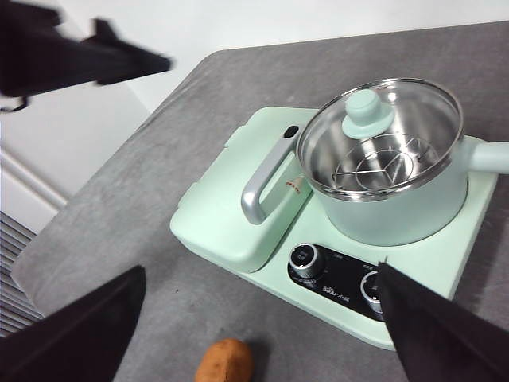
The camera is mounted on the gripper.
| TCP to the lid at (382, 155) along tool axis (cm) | 28.4 |
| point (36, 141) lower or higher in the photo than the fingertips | higher |
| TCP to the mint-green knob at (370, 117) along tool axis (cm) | 22.2 |
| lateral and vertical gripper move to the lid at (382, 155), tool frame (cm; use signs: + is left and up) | (-13.6, -3.8) |
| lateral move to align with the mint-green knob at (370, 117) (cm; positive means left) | -9.8 |
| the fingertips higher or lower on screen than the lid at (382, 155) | lower |
